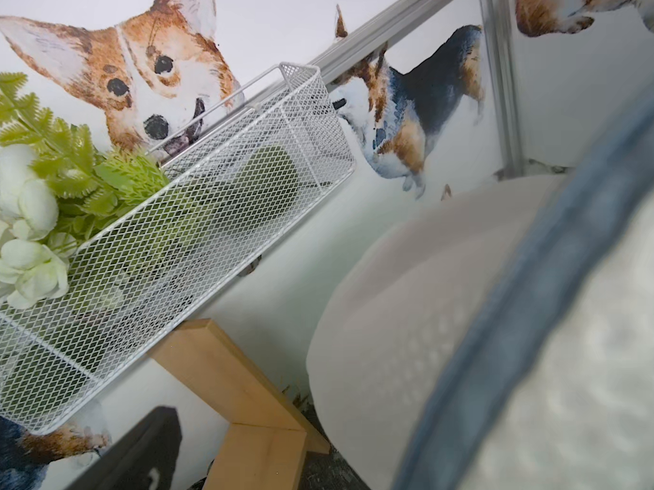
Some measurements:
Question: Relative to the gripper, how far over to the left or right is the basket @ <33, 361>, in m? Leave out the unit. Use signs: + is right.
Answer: -0.220

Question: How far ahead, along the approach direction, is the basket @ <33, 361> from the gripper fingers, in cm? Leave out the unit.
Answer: 11.8

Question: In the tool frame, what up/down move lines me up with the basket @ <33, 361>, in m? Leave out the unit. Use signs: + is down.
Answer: 0.098

